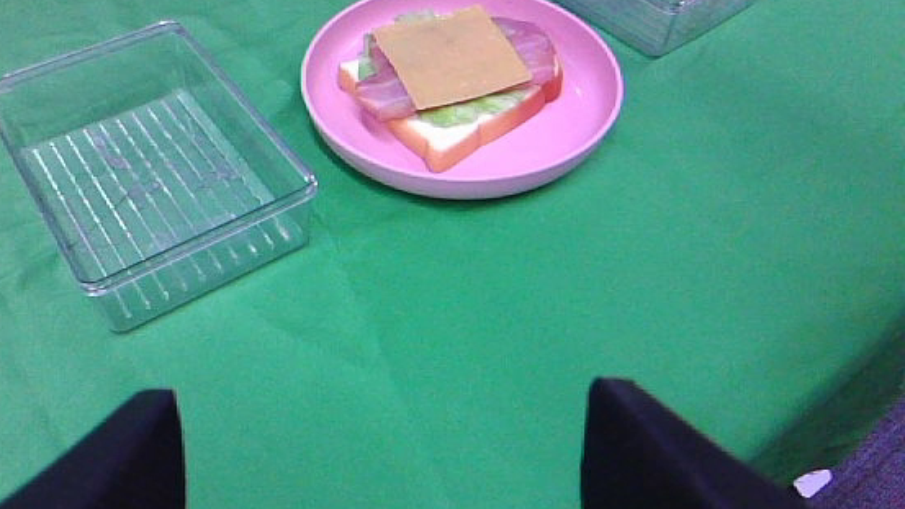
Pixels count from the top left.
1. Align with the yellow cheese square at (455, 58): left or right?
Right
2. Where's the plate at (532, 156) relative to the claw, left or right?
Right
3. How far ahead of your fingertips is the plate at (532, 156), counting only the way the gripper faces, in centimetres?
39.8 centimetres
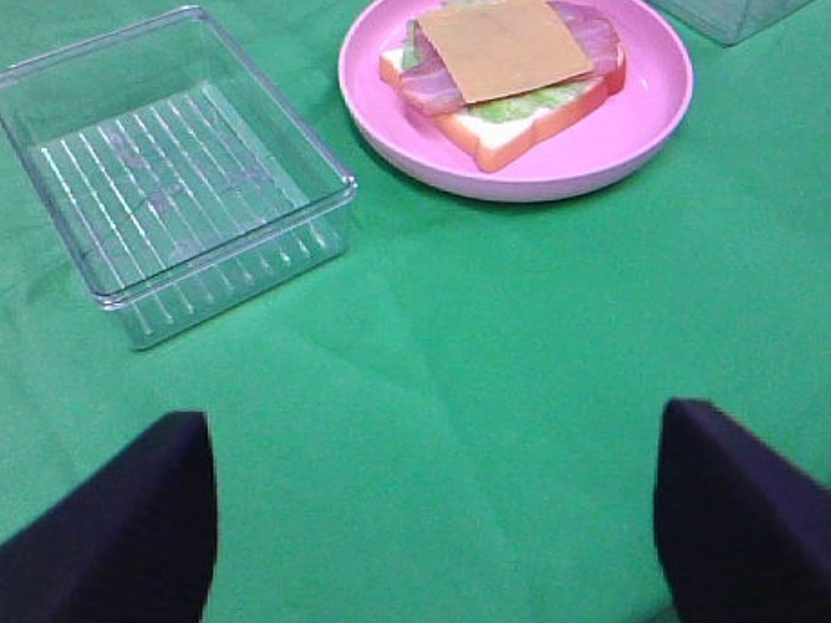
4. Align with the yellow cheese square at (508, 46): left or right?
Right
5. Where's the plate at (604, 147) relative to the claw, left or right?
Right
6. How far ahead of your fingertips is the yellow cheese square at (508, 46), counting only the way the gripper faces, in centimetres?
44.2 centimetres
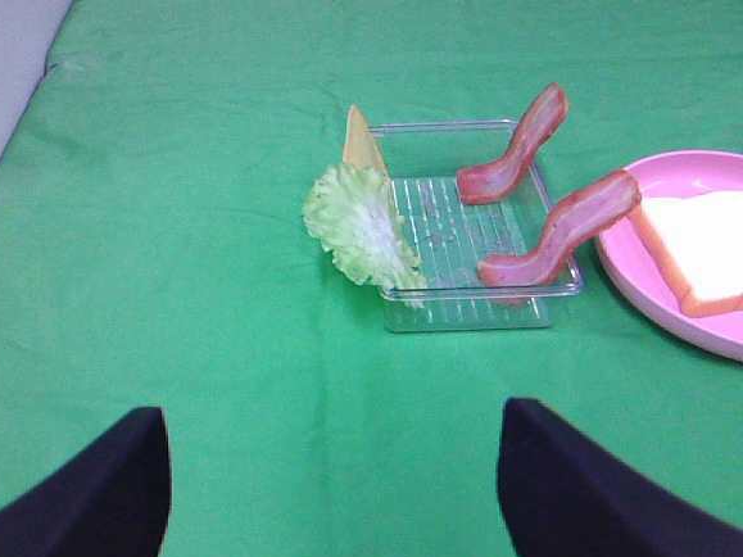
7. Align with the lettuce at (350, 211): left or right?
Right
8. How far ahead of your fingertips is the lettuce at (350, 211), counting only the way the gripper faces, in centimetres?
32.9 centimetres
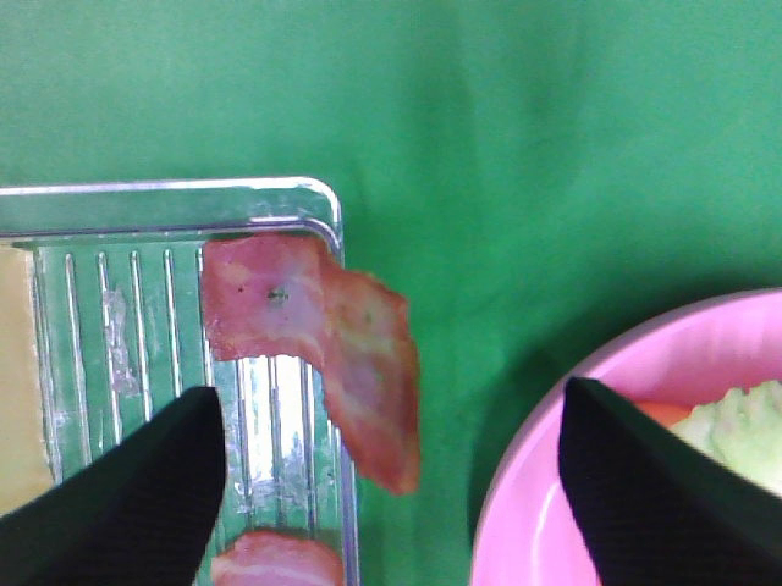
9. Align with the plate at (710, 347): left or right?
Right
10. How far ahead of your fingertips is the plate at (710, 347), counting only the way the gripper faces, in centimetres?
8.0 centimetres
